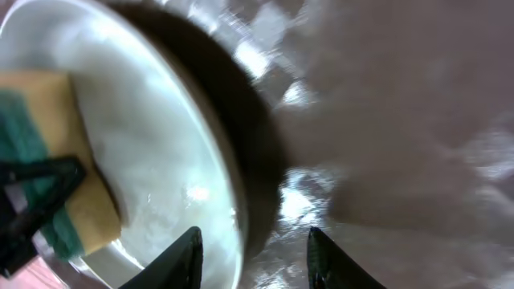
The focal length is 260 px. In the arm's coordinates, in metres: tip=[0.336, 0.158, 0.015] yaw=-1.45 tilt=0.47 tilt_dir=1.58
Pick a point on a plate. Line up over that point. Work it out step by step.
Plate: at (163, 155)
Going straight down, the gripper lands at: (278, 205)
Offset right in the image ≈ -0.064 m
Offset up in the image ≈ 0.011 m
Image right, in the arm's axes = (cos(yaw), sin(yaw)) = (cos(-1.45), sin(-1.45)) = (0.121, -0.993)
Image up, in the arm's axes = (-sin(yaw), cos(yaw)) = (0.993, 0.121)
Move = offset right · image right + offset up · image up = -0.064 · (0.121, -0.993) + 0.011 · (0.993, 0.121) = (0.003, 0.065) m
Target = tip + move = (0.336, 0.158) + (0.003, 0.065) = (0.339, 0.223) m
Distance to move = √(0.003² + 0.065²) = 0.065 m
Lined up already (within 0.02 m)? 0.065 ≥ 0.02, so no
